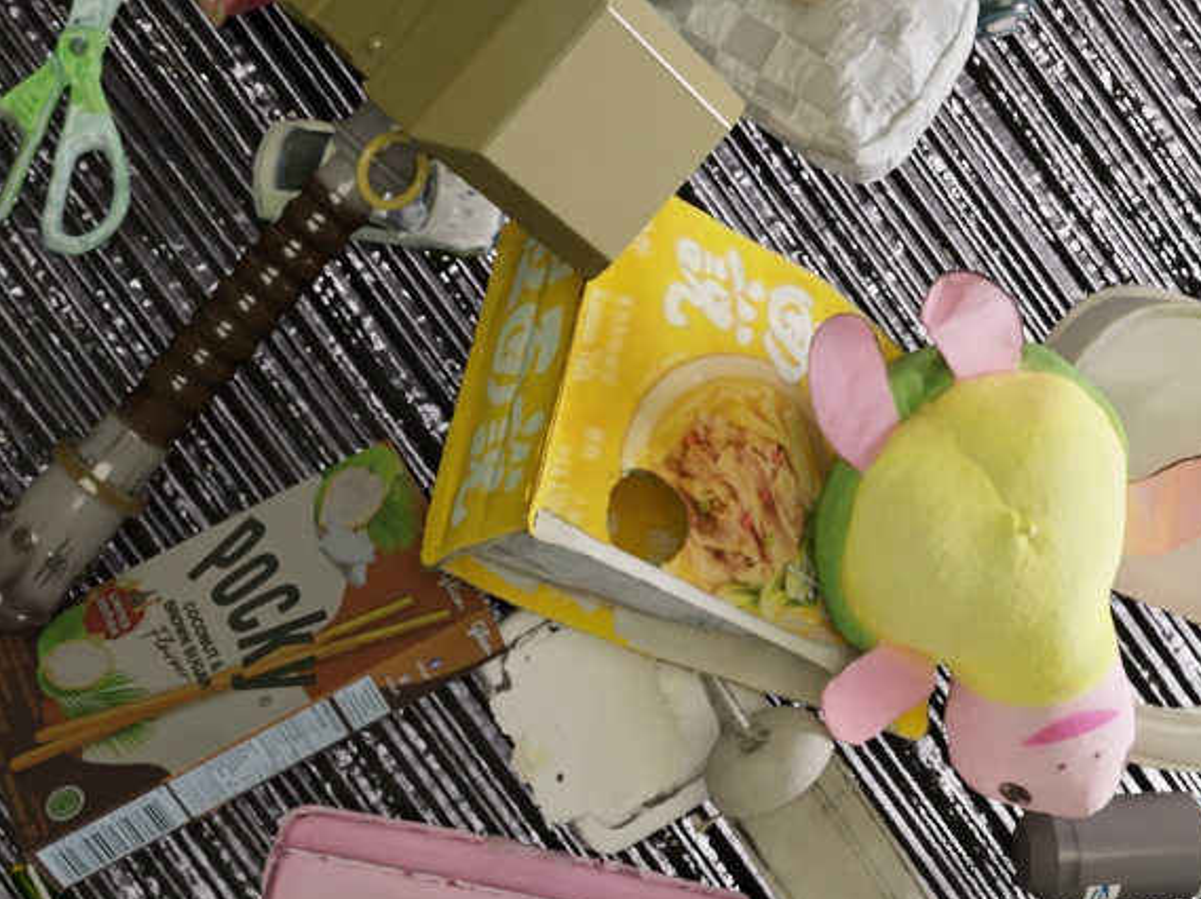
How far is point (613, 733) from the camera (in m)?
0.743
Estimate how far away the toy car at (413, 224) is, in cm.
80.4
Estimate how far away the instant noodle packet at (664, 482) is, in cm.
76.9
